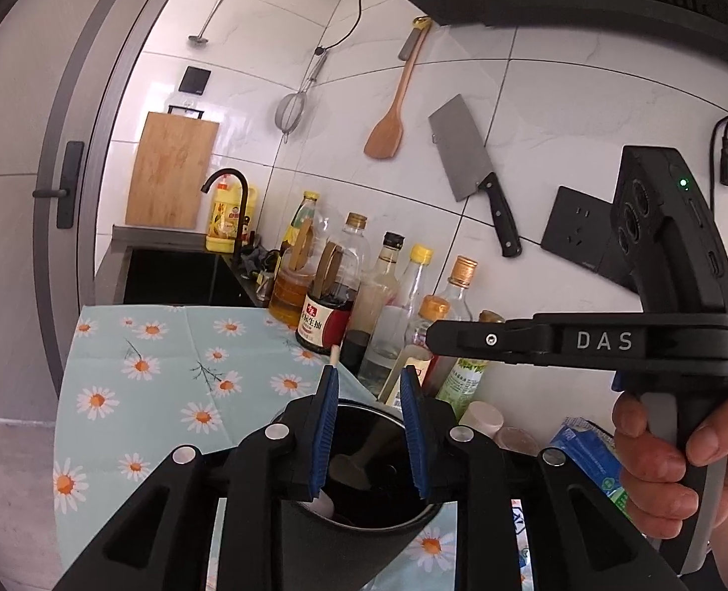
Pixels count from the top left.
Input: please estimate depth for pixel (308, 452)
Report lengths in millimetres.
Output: Maybe 73 mm.
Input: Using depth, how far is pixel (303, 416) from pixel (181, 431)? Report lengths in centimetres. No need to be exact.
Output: Around 30 cm.
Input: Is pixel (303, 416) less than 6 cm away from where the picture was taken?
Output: no
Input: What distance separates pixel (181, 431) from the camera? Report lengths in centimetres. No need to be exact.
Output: It's roughly 29 cm from the lens.
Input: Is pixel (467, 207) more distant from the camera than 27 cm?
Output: yes
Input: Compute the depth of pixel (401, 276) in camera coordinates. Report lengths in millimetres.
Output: It's roughly 516 mm from the lens.
